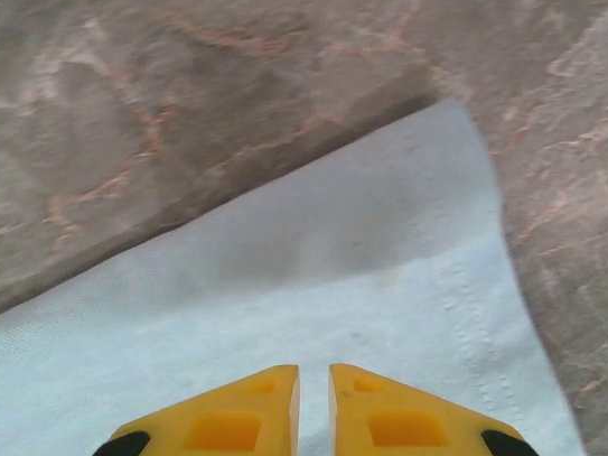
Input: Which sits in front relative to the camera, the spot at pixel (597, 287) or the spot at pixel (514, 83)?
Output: The spot at pixel (514, 83)
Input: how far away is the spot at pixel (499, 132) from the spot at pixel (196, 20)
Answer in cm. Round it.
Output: 8 centimeters
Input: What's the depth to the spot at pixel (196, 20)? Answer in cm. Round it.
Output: 10 centimeters
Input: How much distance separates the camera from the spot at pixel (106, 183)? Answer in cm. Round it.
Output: 11 centimeters
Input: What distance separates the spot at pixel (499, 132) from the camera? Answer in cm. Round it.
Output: 11 centimeters
